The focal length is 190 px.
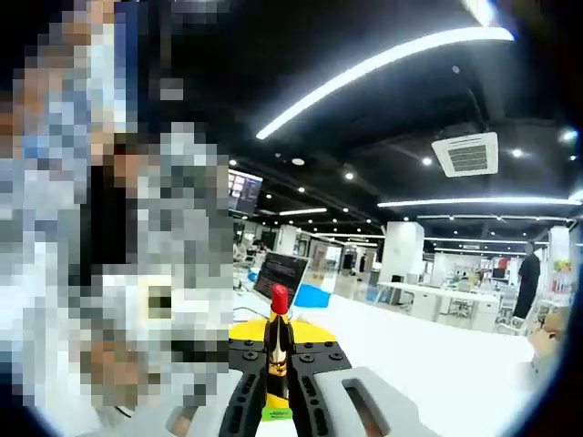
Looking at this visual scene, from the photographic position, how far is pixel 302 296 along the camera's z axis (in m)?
0.943
